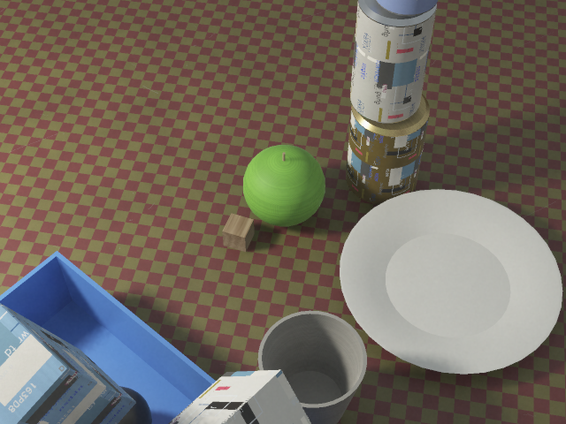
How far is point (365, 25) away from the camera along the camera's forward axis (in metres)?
0.725

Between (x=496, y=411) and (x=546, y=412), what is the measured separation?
43mm

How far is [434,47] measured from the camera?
1033 mm

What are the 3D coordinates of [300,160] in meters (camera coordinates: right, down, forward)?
(0.016, -0.049, 0.825)

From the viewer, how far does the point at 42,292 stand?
0.768 meters

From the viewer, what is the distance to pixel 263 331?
793 millimetres

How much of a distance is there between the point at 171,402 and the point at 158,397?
1.2cm

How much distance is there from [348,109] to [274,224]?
0.634 feet

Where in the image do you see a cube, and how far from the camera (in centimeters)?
[238, 232], 83.4 centimeters

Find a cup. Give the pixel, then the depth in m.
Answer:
(317, 361), 0.754 m

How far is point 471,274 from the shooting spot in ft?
2.714

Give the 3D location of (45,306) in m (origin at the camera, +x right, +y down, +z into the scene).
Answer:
(-0.215, 0.086, 0.783)

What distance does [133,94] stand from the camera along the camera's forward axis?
98.4 centimetres

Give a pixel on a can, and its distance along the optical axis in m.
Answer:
(389, 62), 0.740 m

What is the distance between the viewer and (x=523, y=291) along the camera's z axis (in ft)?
2.658

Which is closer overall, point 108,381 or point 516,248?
point 108,381

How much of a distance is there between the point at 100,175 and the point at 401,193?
1.032 ft

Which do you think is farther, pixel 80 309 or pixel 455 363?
pixel 80 309

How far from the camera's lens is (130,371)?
2.511 feet

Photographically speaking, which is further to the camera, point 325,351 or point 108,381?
point 325,351
